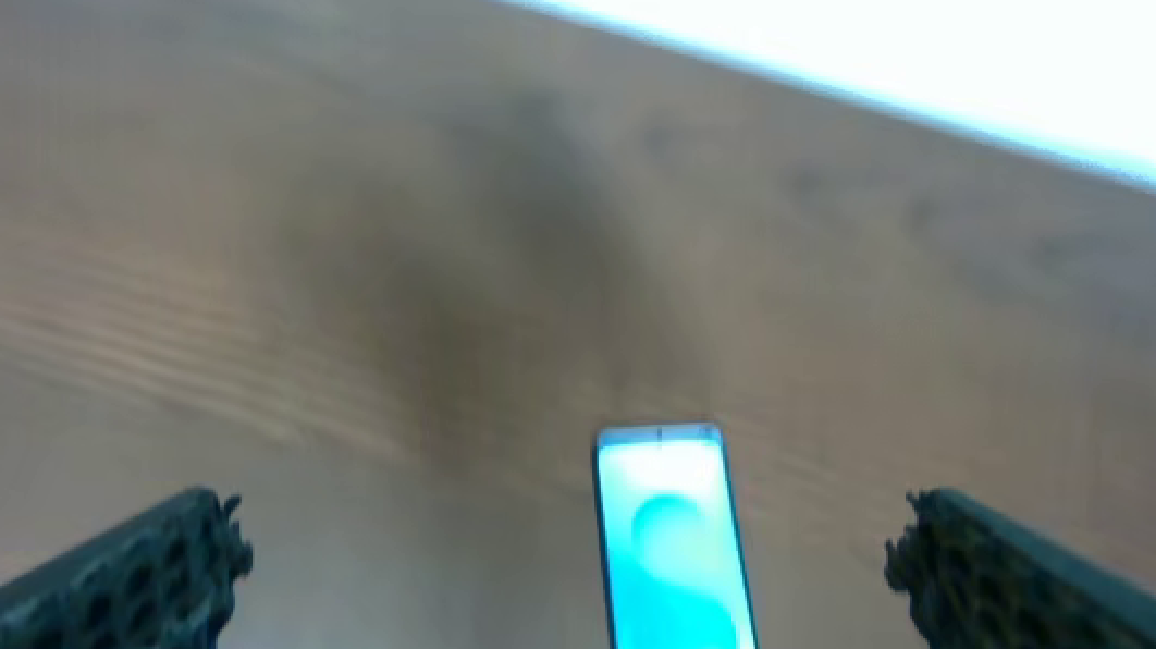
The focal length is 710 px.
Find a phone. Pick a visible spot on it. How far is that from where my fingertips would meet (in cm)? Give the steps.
Where the fingertips would meet: pixel (555, 532), depth ~ 9.5 cm
Phone: pixel (667, 508), depth ~ 37.7 cm
Ahead = object depth - fingertip depth = 37.7 - 9.5 = 28.2 cm
Right of the fingertips ~ 5.7 cm
Down from the fingertips ~ 8.7 cm
Straight-line distance = sqrt(ahead**2 + right**2 + down**2) = sqrt(28.2**2 + 5.7**2 + 8.7**2) = 30.1 cm
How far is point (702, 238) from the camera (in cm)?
46.9
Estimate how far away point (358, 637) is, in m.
0.331
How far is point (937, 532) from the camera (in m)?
0.093
